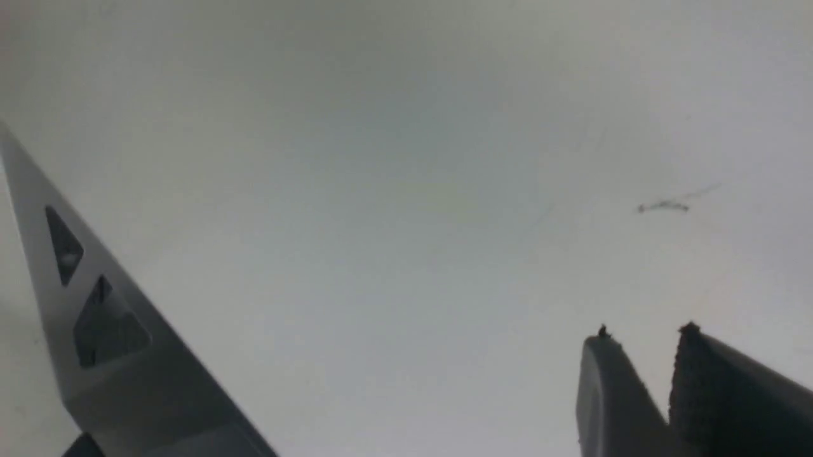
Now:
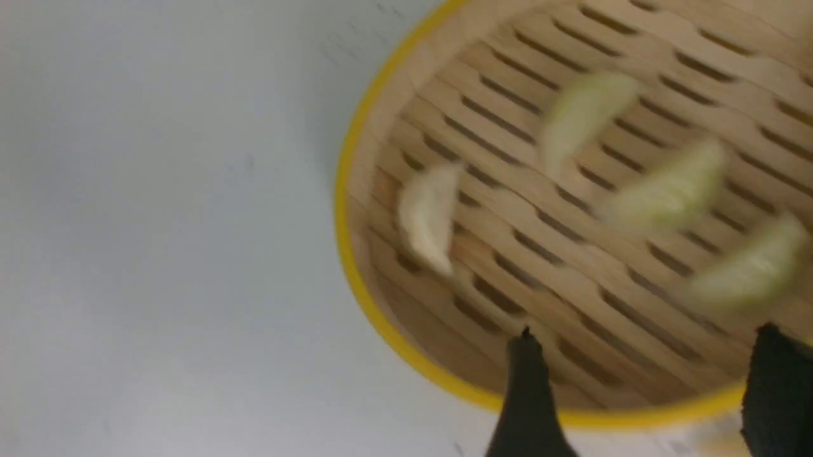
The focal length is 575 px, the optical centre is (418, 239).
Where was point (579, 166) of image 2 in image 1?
out of view
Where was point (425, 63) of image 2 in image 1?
out of view
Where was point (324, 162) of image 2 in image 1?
out of view
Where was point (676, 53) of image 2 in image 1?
out of view
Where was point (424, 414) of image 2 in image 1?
out of view
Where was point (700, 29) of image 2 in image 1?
out of view
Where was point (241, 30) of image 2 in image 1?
out of view
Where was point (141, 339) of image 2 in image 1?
out of view
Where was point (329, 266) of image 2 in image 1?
out of view
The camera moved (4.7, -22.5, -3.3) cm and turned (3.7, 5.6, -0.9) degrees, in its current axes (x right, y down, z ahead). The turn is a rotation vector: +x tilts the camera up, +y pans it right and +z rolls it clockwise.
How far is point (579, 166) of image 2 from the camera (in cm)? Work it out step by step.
In image 1: out of view, so can't triangulate
Depth by eye: about 26.2 cm
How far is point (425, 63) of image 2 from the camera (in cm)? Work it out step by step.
In image 1: out of view, so can't triangulate
Depth by eye: about 29.2 cm
